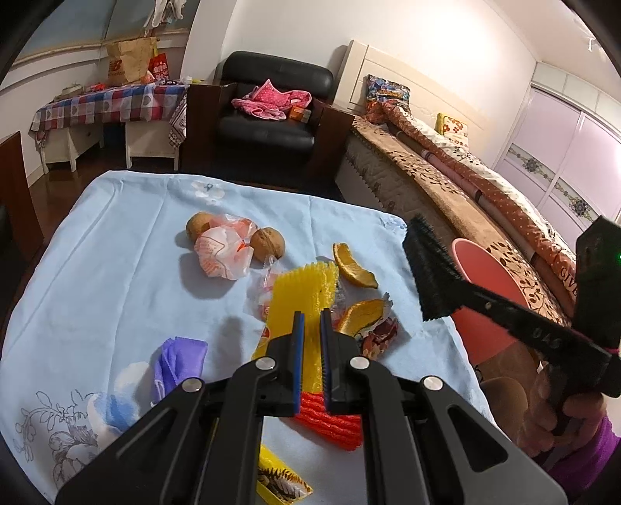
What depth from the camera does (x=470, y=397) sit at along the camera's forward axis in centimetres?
17.8

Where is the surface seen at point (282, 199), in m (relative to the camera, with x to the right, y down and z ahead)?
(-0.042, -0.082, 0.334)

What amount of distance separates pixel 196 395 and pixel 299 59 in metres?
2.02

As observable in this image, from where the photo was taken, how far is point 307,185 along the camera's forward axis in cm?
138.9

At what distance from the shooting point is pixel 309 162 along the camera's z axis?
4.230 ft

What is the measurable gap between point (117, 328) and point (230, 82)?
67.53 inches

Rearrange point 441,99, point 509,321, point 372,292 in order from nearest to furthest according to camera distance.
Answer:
point 509,321 < point 372,292 < point 441,99

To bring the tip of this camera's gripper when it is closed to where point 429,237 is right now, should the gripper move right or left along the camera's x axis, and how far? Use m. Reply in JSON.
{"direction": "right", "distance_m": 0.103}

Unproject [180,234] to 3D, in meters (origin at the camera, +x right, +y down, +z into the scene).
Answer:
(-0.150, -0.025, 0.243)

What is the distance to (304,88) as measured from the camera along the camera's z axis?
4.517ft

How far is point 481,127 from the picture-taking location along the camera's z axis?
1.84m

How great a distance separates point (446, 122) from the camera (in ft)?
5.46

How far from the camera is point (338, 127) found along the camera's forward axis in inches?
46.14

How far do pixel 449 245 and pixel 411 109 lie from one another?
1.67 meters

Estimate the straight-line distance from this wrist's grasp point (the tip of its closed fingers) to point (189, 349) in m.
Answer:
0.09

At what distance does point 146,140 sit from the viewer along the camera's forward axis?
1.04 metres

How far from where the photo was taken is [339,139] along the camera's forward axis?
4.014ft

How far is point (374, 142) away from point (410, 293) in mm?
940

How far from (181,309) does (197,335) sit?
0.03 meters

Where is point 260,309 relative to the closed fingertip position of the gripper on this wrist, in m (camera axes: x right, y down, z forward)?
(-0.046, 0.014, 0.080)

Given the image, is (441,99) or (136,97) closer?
(136,97)

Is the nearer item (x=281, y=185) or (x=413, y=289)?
(x=413, y=289)

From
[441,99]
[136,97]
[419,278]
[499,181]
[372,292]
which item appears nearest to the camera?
[419,278]

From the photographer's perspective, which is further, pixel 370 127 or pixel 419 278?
pixel 370 127

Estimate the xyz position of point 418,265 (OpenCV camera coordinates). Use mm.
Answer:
(96, 8, 198)

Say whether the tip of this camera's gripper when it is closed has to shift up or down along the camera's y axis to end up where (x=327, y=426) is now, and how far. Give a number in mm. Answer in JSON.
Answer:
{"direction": "down", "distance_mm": 86}

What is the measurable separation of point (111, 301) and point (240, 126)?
1.19 meters
